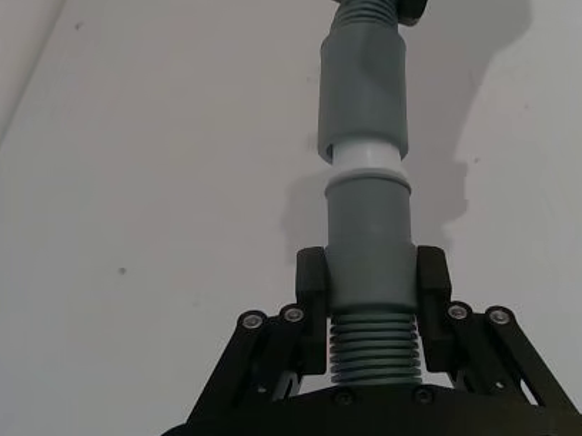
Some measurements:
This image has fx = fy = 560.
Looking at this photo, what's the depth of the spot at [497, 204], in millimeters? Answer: 302 mm
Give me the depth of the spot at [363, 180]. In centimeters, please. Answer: 16.6 cm
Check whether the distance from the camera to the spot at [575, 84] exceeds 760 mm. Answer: No
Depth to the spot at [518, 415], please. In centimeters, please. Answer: 10.5 cm
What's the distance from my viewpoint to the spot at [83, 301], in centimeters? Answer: 39.1 cm
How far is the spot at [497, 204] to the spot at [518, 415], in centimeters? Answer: 21.4 cm
